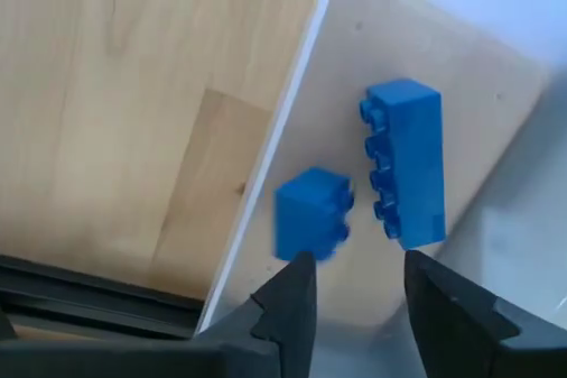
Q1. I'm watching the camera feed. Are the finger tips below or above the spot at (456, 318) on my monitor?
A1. In the frame, the finger tips are above the spot at (456, 318).

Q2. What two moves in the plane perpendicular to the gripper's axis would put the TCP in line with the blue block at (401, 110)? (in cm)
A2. It's 2.0 cm to the right and 4.3 cm up.

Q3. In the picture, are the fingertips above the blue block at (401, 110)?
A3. No.

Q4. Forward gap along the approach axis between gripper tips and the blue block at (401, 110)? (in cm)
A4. 4.3 cm forward.

